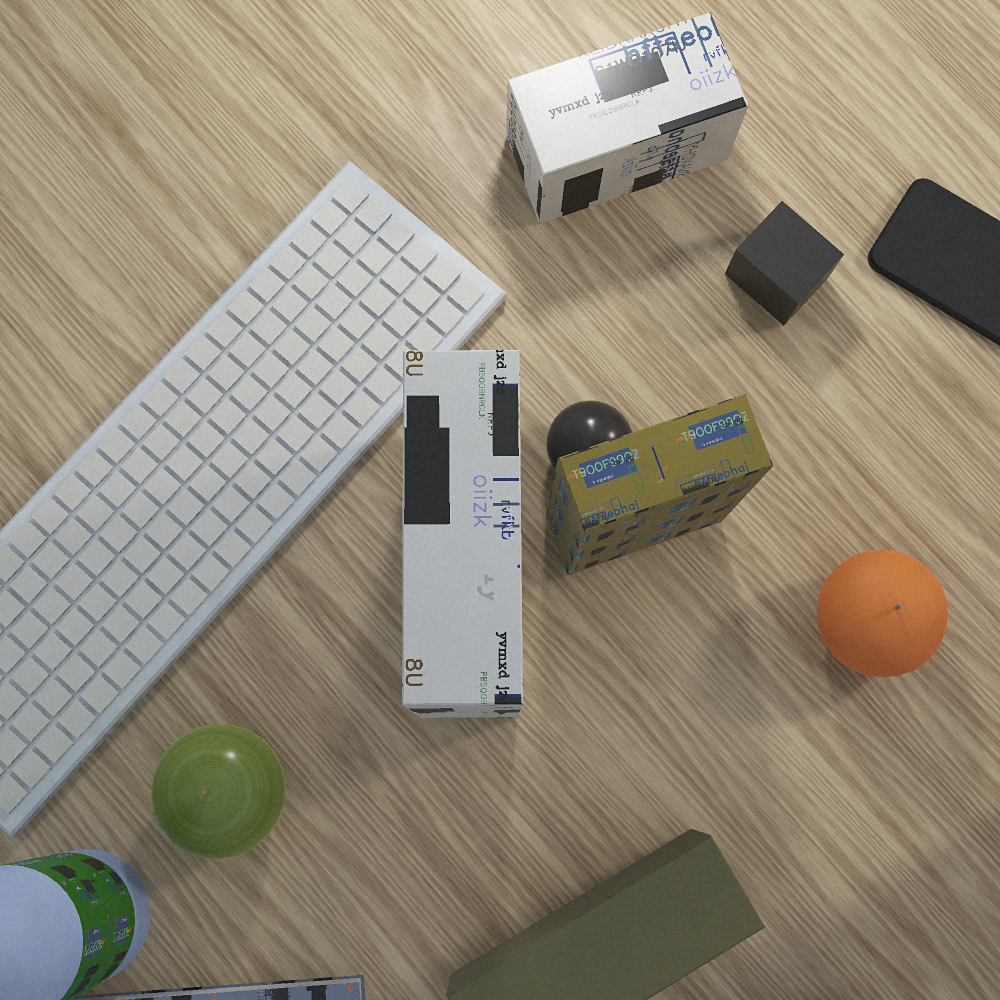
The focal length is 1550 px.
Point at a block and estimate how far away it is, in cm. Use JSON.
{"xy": [783, 263], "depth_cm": 92.0}
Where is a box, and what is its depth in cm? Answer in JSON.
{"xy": [624, 117], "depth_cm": 89.7}
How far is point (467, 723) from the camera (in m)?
0.920
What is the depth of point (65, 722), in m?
0.903
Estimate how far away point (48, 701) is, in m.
0.905
